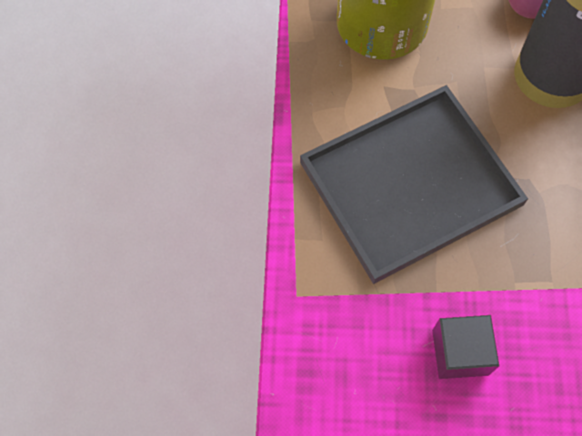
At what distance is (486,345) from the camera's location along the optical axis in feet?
1.447

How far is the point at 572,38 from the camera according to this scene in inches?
18.35

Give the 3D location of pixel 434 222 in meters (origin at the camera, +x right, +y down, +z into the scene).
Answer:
(0.092, 0.003, 0.499)

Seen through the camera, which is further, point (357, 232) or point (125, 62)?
point (125, 62)

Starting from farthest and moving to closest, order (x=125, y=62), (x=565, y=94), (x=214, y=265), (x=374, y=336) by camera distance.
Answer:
(x=125, y=62), (x=214, y=265), (x=565, y=94), (x=374, y=336)

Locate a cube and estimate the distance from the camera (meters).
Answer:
[465, 347], 0.441 meters

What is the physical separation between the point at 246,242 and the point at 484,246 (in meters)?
0.777

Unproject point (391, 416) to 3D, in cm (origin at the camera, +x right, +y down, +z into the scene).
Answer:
(5.9, 11.7, 45.6)

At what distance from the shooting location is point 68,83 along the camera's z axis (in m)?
1.369

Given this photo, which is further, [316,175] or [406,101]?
[406,101]

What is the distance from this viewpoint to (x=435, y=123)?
1.730 ft

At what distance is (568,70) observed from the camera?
19.39 inches

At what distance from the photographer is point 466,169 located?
51.3 cm

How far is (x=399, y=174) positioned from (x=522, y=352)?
0.137 meters

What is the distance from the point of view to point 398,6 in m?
0.490

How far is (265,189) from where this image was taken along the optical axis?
4.213 ft

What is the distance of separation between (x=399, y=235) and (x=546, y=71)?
144 mm

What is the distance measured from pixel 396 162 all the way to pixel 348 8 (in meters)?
0.107
